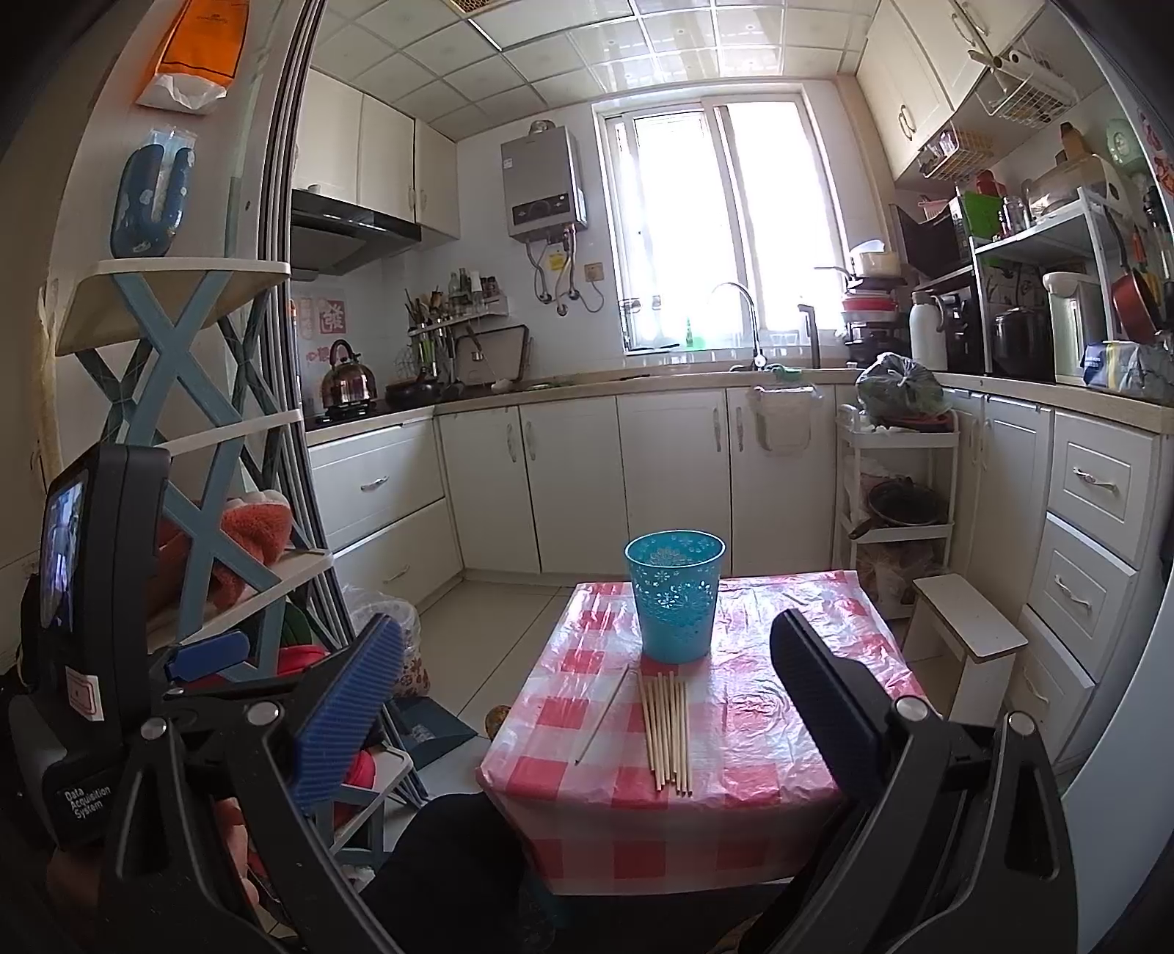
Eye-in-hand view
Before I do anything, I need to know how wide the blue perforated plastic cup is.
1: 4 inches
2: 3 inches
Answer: 1: 4 inches
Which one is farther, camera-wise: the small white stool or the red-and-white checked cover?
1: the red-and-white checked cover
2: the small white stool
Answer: 2: the small white stool
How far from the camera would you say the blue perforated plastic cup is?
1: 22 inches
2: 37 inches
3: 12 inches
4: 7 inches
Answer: 1: 22 inches
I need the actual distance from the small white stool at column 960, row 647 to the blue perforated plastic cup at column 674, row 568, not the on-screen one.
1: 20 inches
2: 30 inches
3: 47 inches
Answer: 2: 30 inches
